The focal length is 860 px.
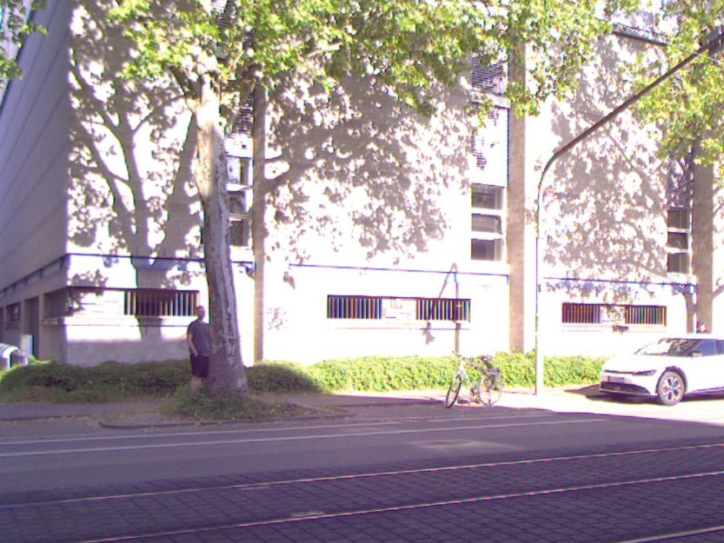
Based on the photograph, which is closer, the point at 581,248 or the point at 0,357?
the point at 0,357

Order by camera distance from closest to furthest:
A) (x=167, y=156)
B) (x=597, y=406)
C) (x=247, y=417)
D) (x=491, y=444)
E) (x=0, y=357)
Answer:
(x=491, y=444) < (x=247, y=417) < (x=597, y=406) < (x=167, y=156) < (x=0, y=357)

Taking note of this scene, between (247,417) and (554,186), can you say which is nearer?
(247,417)

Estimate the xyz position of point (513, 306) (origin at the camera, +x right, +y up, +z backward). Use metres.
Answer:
(4.27, -0.94, -23.72)

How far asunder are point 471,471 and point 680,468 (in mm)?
2035

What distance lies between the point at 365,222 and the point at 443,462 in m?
14.3

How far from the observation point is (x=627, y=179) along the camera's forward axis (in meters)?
26.3

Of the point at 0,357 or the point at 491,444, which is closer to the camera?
the point at 491,444

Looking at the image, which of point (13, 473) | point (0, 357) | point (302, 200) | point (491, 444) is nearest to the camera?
point (13, 473)

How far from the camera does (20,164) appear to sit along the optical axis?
27.9 metres

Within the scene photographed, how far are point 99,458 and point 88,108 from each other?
457 inches

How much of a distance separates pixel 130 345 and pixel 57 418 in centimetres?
524

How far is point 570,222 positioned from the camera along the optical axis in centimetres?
2521

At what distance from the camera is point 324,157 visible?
21.8 meters

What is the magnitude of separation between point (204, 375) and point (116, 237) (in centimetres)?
545

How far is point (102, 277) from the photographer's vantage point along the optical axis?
19.4 m

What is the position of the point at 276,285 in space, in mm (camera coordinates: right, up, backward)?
(-1964, -315, -20308)

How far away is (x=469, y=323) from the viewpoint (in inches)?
927

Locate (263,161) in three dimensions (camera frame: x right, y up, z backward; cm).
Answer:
(-225, 246, -2036)

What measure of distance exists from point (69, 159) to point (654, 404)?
43.7ft

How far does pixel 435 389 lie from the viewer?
18974mm

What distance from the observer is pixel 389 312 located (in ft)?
74.4

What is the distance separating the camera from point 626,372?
18691 millimetres
